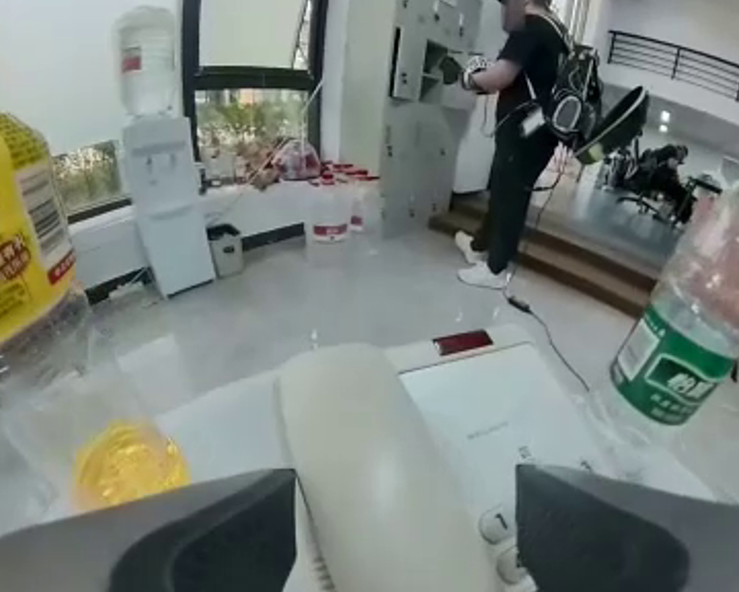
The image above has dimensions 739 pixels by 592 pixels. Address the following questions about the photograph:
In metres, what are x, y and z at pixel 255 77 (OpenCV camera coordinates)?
(-0.805, -1.495, 1.853)

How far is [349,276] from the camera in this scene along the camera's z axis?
1.837m

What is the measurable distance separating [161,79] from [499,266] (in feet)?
6.587

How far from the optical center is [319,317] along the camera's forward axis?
1.490 m

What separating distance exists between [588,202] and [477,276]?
2692mm

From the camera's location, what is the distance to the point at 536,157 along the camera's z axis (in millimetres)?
1365

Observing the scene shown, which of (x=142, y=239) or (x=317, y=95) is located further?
(x=317, y=95)

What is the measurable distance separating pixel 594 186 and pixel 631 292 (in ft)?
13.947

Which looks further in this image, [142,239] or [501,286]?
[501,286]

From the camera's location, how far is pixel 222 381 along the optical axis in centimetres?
112.1

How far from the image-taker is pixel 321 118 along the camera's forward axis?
7.385 feet

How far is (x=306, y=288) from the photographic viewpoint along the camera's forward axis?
169.2 cm

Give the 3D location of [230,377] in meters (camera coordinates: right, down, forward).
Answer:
(-0.545, 0.309, 1.142)

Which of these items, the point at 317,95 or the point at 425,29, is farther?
the point at 317,95

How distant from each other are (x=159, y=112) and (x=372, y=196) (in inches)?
50.07

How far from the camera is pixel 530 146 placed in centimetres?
133.9

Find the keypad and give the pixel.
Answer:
[510,566]

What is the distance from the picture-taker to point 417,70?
1771mm

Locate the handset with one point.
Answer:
[386,570]
